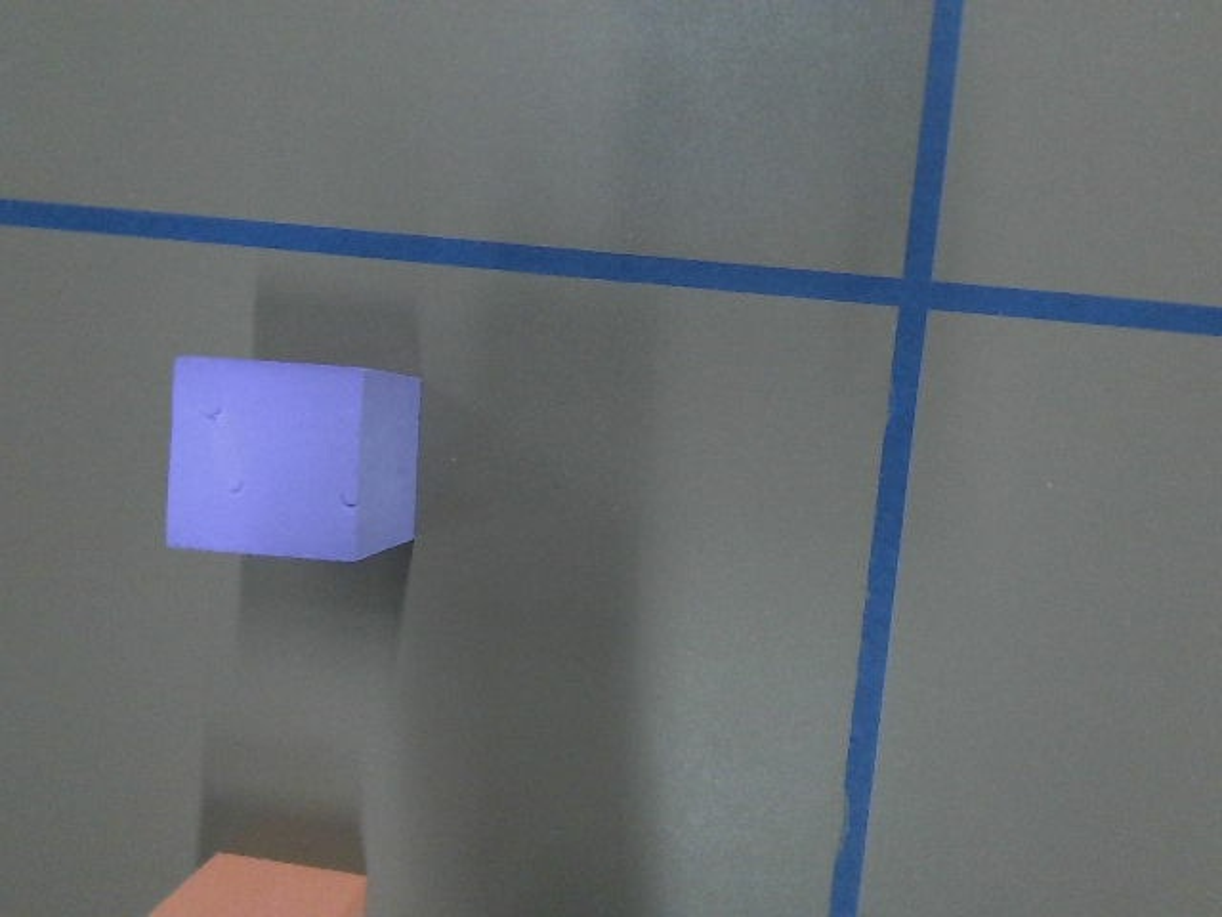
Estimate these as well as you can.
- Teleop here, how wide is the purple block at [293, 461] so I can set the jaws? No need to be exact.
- 8 cm
